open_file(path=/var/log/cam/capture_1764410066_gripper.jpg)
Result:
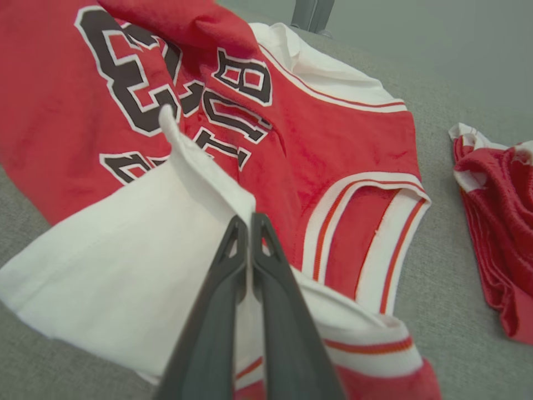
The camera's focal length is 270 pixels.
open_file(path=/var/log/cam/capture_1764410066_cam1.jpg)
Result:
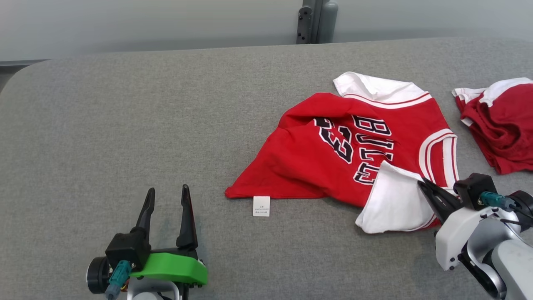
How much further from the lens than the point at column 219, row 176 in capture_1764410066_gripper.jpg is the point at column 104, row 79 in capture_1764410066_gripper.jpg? 30 millimetres.
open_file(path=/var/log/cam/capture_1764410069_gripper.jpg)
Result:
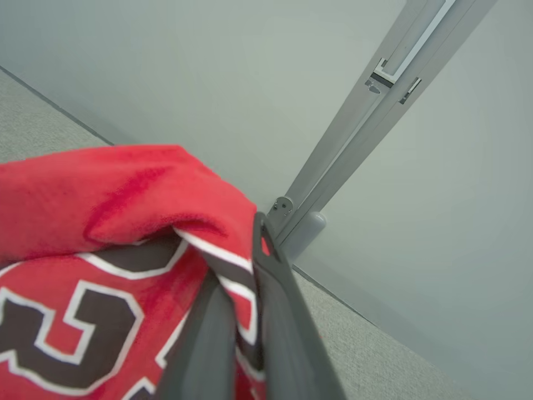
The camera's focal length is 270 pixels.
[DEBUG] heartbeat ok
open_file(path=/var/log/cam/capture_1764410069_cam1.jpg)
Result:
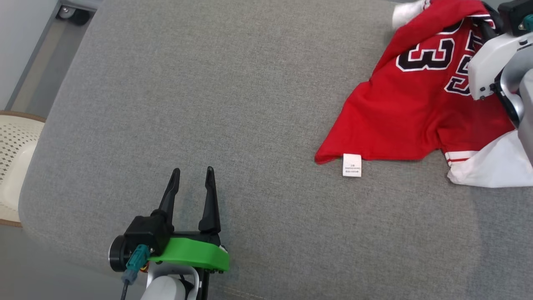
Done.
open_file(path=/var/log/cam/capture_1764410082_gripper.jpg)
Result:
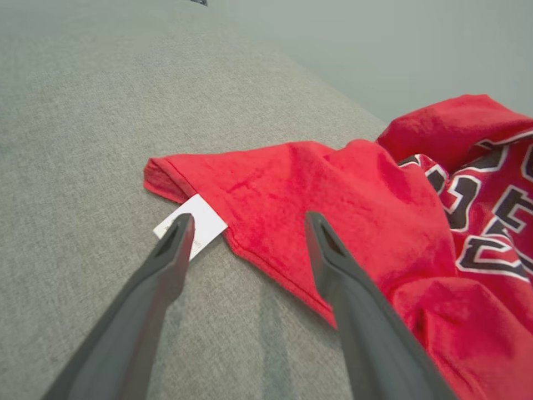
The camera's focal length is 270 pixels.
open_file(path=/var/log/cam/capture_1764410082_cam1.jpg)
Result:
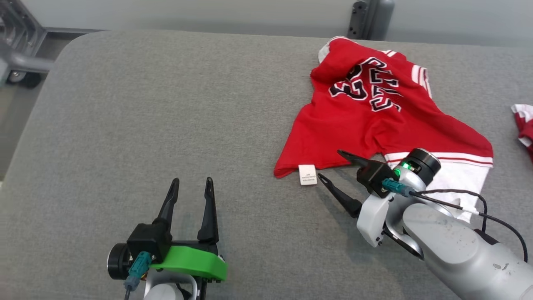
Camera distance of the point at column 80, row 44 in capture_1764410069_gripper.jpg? 506 millimetres.
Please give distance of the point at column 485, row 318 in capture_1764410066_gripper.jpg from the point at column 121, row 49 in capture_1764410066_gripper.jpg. 274 millimetres.
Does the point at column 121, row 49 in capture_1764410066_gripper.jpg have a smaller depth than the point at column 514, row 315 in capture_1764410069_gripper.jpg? Yes.
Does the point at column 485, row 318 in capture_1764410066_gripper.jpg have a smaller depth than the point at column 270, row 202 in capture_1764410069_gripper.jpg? Yes.
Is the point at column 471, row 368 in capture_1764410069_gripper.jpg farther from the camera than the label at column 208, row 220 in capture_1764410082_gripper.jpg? Yes.
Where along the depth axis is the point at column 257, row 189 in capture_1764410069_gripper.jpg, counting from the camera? 541 millimetres.
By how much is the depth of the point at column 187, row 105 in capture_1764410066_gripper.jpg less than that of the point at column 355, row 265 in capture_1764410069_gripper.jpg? 351 millimetres.
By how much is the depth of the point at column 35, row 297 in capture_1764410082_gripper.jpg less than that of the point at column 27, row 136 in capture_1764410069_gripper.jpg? 118 millimetres.
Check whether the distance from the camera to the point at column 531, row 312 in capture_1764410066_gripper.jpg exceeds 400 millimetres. No.
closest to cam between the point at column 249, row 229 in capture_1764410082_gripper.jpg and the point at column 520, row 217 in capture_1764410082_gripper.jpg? The point at column 249, row 229 in capture_1764410082_gripper.jpg.
